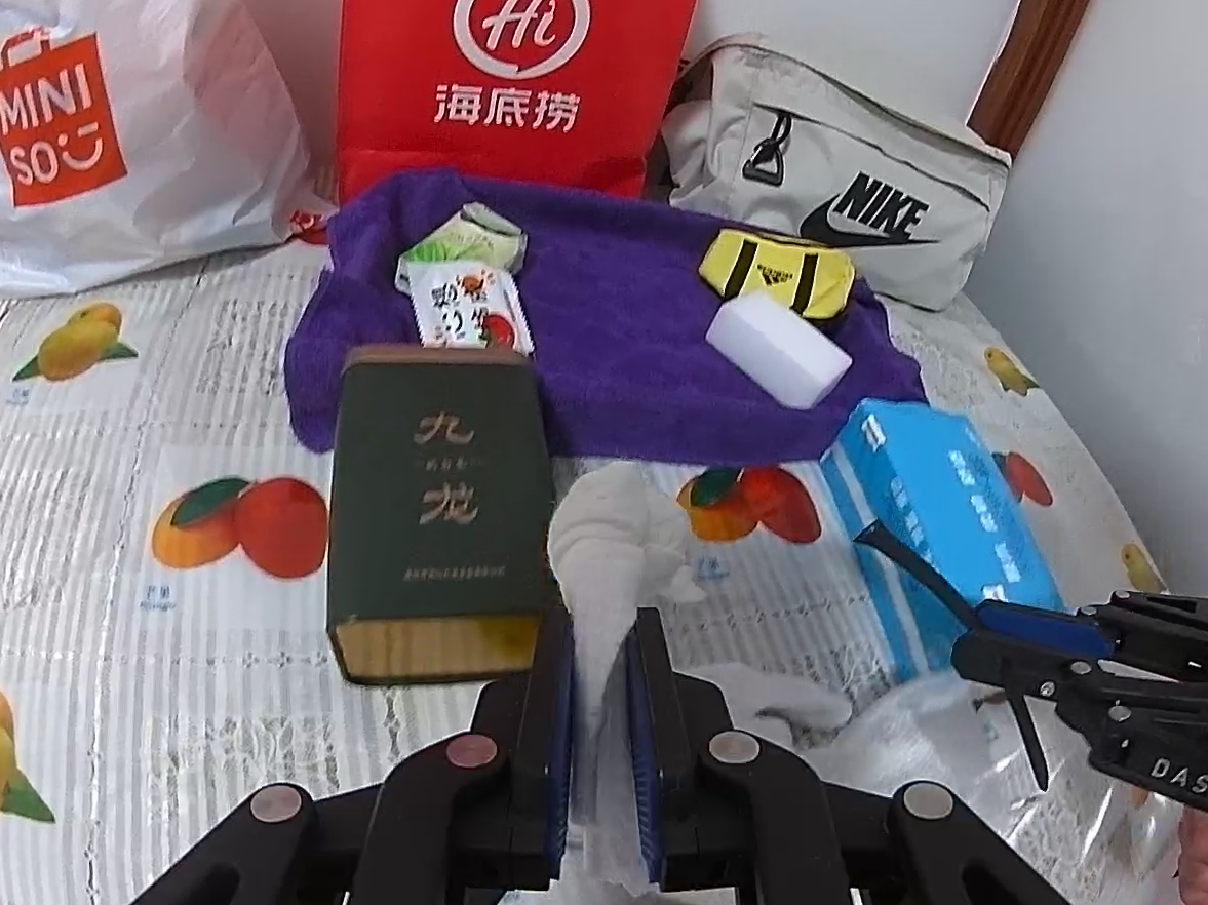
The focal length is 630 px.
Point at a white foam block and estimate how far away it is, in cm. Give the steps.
Pixel: (757, 335)
Opposite edges: (725, 303), (828, 391)
Size in pixels = √((828 − 725)² + (391 − 303)²) = 135 px
Real size ≈ 8.1 cm
Distance from the camera = focal length × real size / size in pixels = 630 × 8.1 / 135 = 37.8 cm
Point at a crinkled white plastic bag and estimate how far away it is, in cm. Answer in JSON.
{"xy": [119, 112], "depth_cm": 21.0}
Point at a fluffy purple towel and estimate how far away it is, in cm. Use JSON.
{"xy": [615, 302], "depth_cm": 39.5}
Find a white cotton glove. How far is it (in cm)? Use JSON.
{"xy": [620, 539], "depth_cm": 13.2}
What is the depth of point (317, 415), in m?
0.261
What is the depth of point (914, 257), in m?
0.488
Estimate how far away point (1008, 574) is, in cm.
24.9
